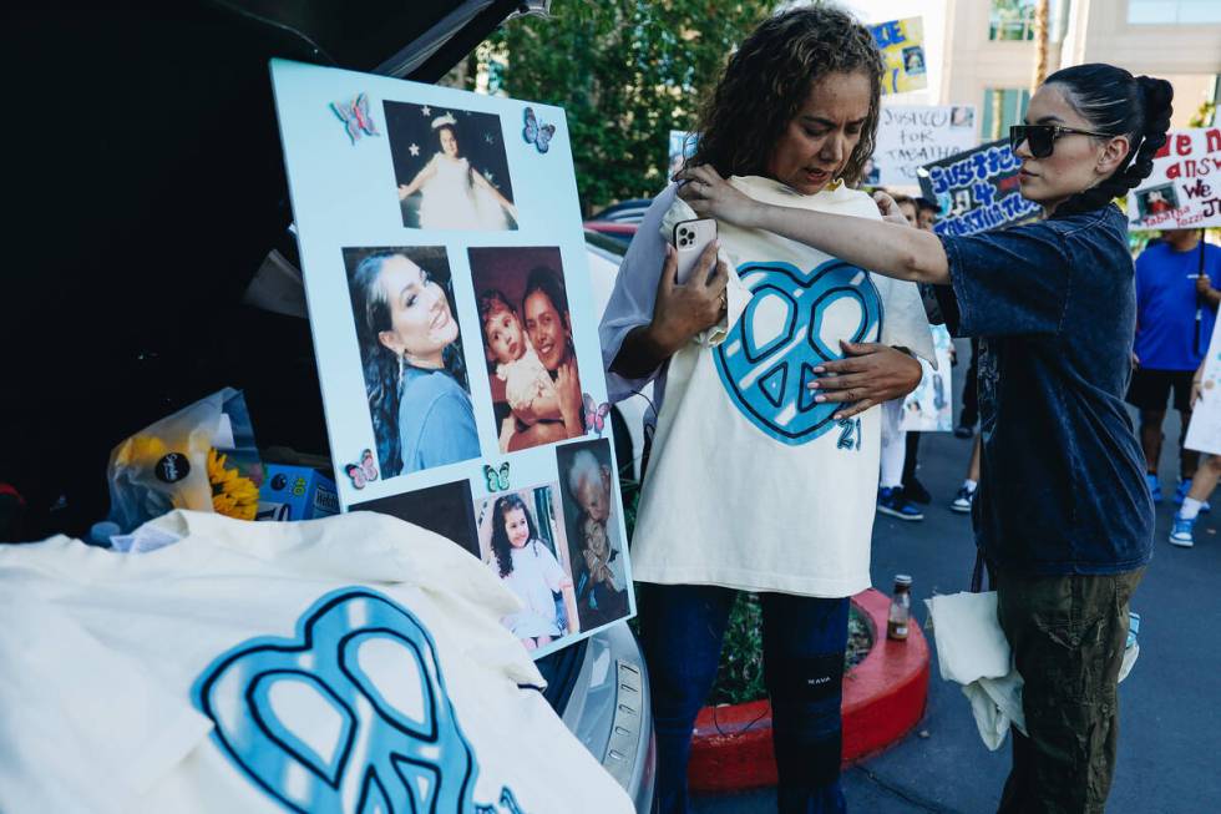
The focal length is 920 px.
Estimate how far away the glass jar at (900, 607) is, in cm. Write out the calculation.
Edge pixels: (905, 575), (896, 641)
Physical size ≈ 26.6 cm
Size in pixels = √((905 - 896)² + (641 - 575)²) = 67 px
Depth = focal length × physical size / size in pixels = 920 × 26.6 / 67 = 365.3 cm
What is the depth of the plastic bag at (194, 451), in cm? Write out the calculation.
Edge pixels: (107, 465), (262, 465)
Physical size ≈ 25.8 cm
Size in pixels = 262 - 107 = 155 px
Depth = focal length × physical size / size in pixels = 920 × 25.8 / 155 = 153.1 cm
